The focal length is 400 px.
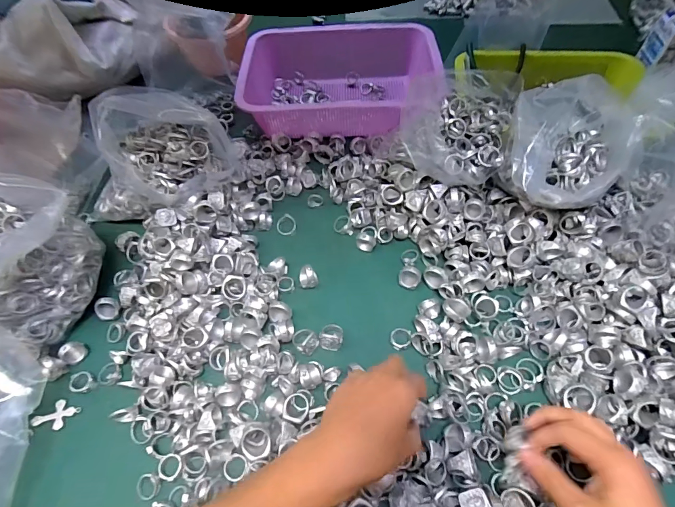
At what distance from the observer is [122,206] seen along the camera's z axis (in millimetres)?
528

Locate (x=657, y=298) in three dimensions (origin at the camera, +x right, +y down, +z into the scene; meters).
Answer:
(0.306, 0.043, 0.387)

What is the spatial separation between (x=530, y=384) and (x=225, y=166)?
431 millimetres

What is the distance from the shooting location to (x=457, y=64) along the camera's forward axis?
2.010 feet

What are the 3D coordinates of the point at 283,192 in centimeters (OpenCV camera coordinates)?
(-7.5, -8.5, 56.3)

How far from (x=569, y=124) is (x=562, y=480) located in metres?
0.37

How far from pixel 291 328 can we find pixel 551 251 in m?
0.29

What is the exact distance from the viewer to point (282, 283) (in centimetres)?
47.7

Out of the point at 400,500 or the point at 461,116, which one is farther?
the point at 461,116

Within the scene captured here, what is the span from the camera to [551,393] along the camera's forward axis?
0.38 m

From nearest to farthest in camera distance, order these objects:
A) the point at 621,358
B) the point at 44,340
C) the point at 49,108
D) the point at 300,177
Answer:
the point at 621,358, the point at 44,340, the point at 300,177, the point at 49,108

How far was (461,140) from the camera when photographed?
48.1cm

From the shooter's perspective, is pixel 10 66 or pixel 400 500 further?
pixel 10 66

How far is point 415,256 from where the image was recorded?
1.617 ft

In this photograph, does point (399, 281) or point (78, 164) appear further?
point (78, 164)

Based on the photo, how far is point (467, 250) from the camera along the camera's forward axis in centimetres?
47.1

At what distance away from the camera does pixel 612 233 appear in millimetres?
450

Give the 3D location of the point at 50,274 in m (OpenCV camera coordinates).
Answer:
(-0.286, 0.021, 0.402)

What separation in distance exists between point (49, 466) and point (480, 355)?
42.7 cm

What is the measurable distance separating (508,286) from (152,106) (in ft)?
1.50

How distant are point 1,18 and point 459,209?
751 millimetres

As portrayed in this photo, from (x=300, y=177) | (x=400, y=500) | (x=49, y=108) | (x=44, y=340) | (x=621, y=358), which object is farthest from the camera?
(x=49, y=108)

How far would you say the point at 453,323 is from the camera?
42.8 cm
